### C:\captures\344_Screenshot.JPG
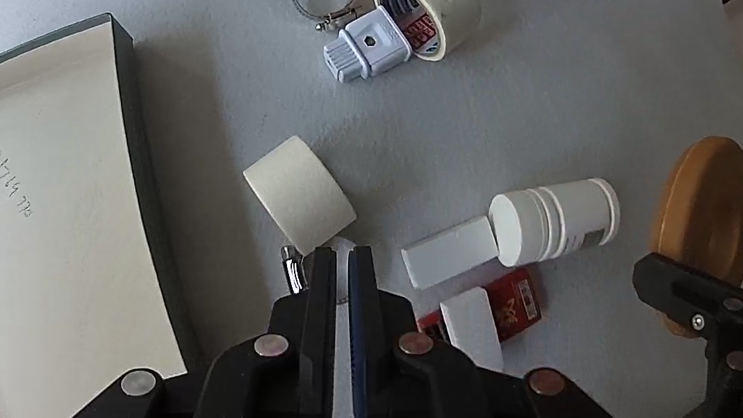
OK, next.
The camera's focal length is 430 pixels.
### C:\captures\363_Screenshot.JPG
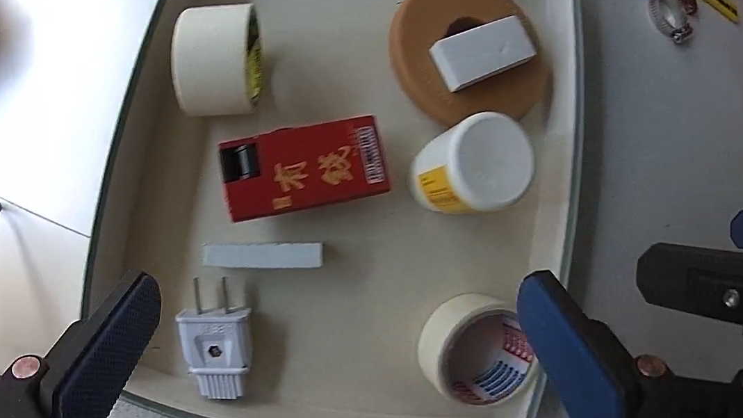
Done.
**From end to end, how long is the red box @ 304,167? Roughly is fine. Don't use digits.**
seven centimetres

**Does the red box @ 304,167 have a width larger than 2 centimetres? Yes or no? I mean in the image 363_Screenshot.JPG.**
yes

